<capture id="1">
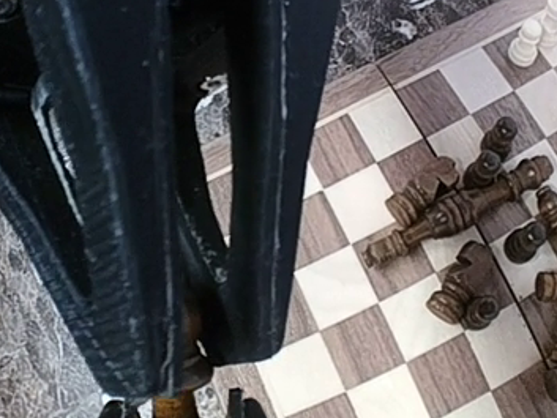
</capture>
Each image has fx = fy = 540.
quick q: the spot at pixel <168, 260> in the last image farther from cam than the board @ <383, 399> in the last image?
nope
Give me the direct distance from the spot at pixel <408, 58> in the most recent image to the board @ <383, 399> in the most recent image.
about 17.2 cm
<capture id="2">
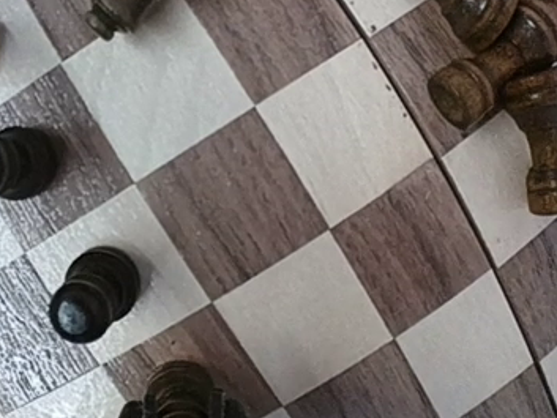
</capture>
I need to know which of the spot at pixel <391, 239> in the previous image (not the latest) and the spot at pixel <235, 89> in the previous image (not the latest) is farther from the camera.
the spot at pixel <391, 239> in the previous image (not the latest)
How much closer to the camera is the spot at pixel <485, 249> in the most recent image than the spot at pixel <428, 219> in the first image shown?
11.8 cm
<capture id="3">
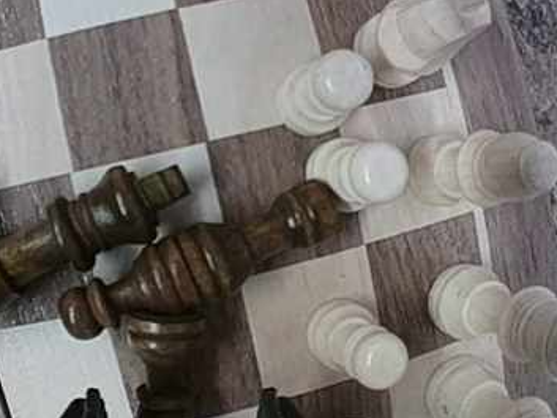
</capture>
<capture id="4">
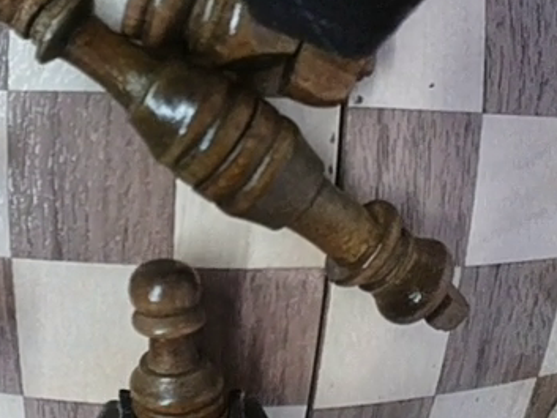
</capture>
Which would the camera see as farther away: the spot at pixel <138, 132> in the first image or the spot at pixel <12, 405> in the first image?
the spot at pixel <12, 405> in the first image
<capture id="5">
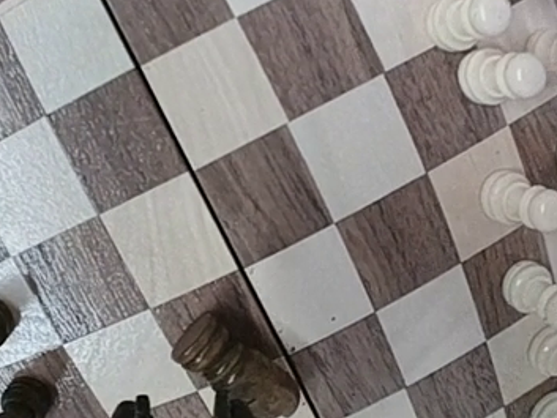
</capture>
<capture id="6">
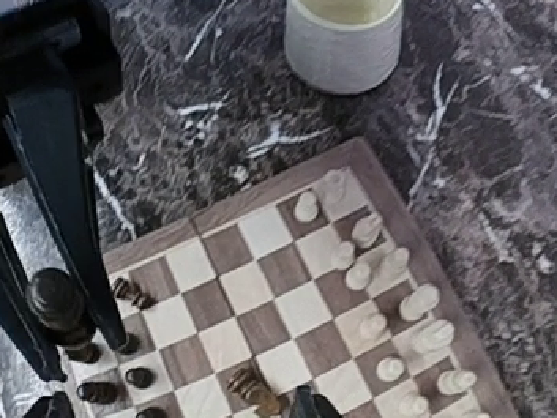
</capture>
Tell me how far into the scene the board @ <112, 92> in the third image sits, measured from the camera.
about 11.0 cm
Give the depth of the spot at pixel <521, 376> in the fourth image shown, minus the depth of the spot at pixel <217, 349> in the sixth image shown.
-23.8 cm
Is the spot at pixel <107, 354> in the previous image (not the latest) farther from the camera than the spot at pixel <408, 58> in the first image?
nope
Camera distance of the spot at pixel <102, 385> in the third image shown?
about 11.3 cm
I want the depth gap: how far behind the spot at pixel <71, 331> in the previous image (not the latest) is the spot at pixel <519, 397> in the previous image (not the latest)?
about 2.6 cm
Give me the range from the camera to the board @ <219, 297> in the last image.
about 36.9 cm
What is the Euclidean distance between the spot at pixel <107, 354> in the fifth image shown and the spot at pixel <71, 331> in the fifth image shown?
about 1.3 cm
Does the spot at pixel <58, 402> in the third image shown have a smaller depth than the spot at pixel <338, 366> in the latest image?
yep
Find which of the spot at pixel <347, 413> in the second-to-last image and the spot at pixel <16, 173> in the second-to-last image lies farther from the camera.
the spot at pixel <347, 413> in the second-to-last image
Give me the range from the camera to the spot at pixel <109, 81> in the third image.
about 11.0 cm
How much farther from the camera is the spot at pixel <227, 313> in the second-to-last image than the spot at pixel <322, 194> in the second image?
3.7 cm
